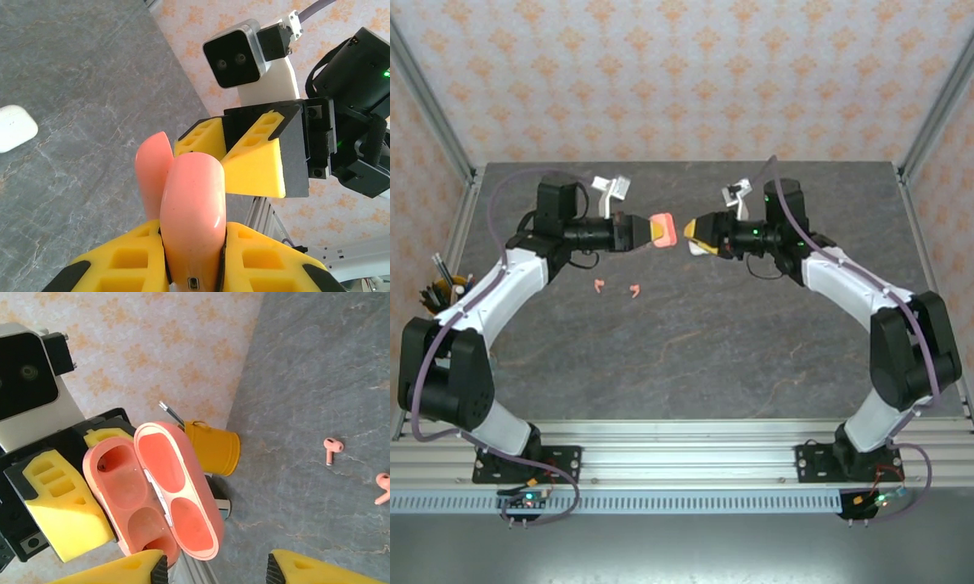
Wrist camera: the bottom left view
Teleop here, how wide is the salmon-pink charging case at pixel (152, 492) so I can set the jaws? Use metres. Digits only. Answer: 0.042
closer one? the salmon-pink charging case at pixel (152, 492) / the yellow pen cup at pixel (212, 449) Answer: salmon-pink charging case
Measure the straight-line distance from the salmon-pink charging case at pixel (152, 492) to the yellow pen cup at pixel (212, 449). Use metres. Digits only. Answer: 0.439
